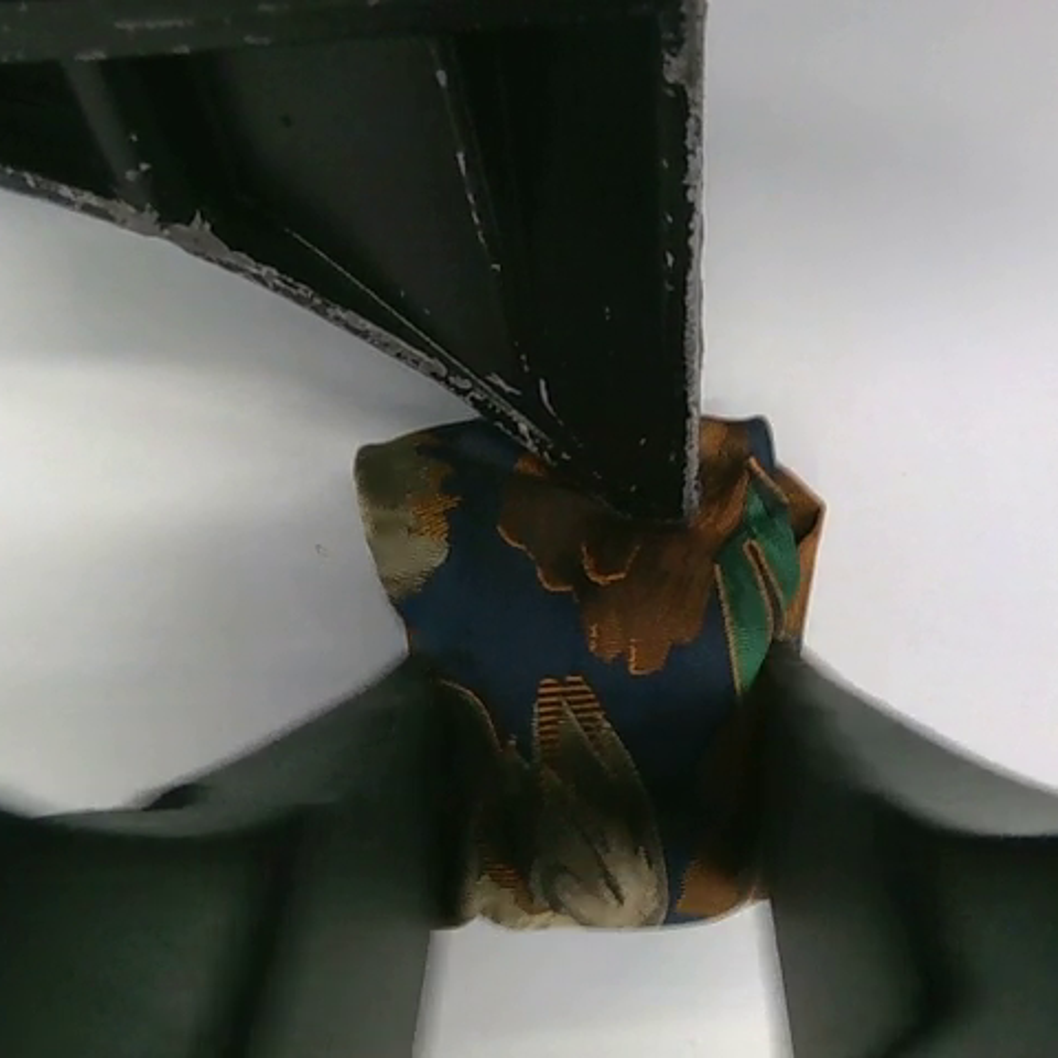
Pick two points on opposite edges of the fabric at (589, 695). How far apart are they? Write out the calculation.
Real span ~ 6.2 cm
Opposite edges: (588, 498), (592, 927)
Span in pixels = sqrt((592 - 588)**2 + (927 - 498)**2) = 429 px
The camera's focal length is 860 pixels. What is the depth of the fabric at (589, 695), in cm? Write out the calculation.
Distance from the camera = focal length * real span / span in pixels = 860 * 6.2 / 429 = 12.4 cm
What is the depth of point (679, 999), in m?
0.185
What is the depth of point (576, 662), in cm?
11.8
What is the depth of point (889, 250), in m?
0.157
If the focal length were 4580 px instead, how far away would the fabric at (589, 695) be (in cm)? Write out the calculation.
Distance from the camera = focal length * real span / span in pixels = 4580 * 6.2 / 429 = 66.2 cm
